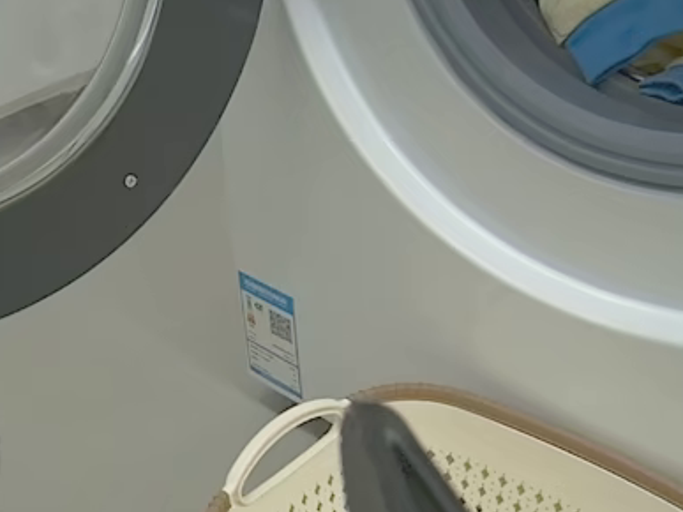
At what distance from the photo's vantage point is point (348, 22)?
1.928ft

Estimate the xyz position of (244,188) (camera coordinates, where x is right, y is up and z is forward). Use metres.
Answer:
(-0.078, 0.053, 0.698)

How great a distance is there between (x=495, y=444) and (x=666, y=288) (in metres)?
0.151

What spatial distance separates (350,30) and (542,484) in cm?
31.5

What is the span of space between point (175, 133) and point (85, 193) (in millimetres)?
68

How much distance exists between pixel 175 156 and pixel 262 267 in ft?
0.621

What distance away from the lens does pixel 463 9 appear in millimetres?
533

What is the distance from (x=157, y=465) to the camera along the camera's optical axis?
75.9cm

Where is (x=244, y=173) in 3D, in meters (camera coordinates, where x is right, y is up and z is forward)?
(-0.077, 0.064, 0.691)

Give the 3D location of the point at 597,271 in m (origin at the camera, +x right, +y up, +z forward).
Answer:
(0.141, -0.011, 0.536)

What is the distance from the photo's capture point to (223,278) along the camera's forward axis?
102.7 centimetres

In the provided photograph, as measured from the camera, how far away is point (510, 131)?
54.5cm

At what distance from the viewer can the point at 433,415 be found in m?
0.607

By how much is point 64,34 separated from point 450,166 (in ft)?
0.811

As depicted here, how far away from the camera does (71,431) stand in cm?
79.9

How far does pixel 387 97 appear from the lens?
58.9 cm

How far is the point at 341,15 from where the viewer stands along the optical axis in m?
0.589
